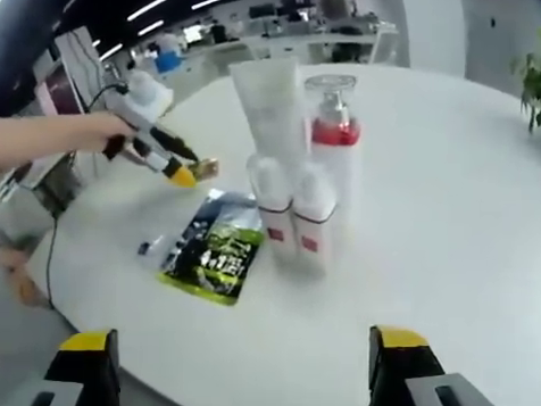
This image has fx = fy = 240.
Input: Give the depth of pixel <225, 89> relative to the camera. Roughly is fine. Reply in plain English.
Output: The depth is 89cm.
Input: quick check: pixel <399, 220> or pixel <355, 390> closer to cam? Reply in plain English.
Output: That would be pixel <355, 390>.
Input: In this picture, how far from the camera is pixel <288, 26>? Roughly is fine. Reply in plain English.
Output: 319cm or so.
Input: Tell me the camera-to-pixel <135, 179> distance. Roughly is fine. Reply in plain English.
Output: Pixel <135, 179> sits about 48cm away.
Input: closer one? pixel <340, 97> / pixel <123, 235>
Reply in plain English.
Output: That's pixel <340, 97>.
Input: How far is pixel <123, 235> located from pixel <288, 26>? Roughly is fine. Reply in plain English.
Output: Best guess: 415cm.
